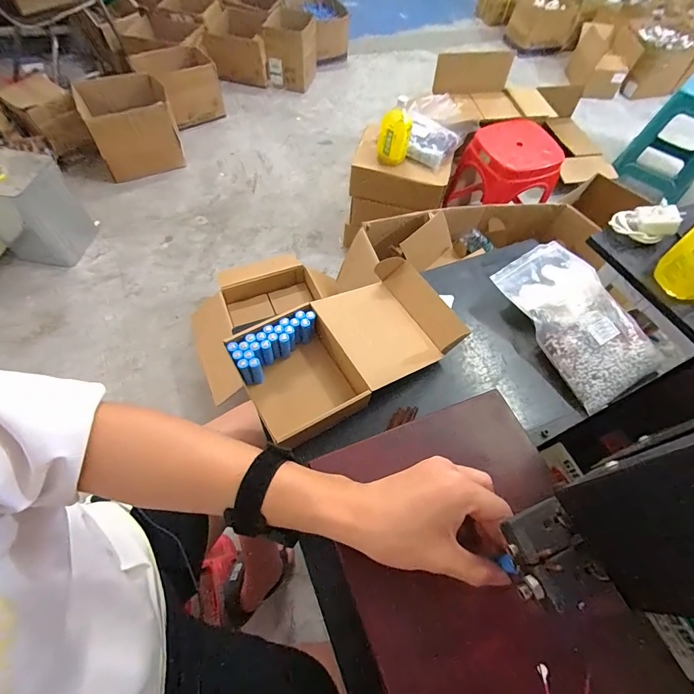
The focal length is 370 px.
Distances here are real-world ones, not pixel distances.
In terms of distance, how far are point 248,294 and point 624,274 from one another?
3.299ft

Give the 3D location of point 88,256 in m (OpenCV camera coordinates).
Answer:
(-1.059, -0.369, 1.517)

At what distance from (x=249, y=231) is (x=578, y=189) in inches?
57.66

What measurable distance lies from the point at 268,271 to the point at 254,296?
94 millimetres

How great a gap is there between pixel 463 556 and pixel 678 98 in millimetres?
2331

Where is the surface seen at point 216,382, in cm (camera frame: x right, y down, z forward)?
(-45.3, 12.2, 128.4)

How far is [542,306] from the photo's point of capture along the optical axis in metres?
0.58

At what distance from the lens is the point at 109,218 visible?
5.406ft

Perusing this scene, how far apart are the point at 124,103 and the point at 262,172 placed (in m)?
0.69

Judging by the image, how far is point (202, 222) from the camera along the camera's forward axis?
1.71m

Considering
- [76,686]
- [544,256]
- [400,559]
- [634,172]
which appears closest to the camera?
[400,559]

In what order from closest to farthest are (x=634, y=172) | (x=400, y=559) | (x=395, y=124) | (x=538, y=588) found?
(x=538, y=588) → (x=400, y=559) → (x=395, y=124) → (x=634, y=172)

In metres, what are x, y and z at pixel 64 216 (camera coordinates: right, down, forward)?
(-1.043, -0.484, 1.370)

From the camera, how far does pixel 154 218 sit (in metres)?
1.71

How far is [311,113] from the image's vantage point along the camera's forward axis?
2177mm

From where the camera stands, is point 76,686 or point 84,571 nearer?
point 76,686

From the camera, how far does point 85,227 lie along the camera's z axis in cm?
144.4

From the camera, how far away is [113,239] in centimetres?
156.8

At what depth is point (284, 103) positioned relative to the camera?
2.22 meters

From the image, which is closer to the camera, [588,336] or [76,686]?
[76,686]

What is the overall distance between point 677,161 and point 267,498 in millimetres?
2635

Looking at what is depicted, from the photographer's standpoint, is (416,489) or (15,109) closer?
(416,489)

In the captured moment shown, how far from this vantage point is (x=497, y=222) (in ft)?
4.04
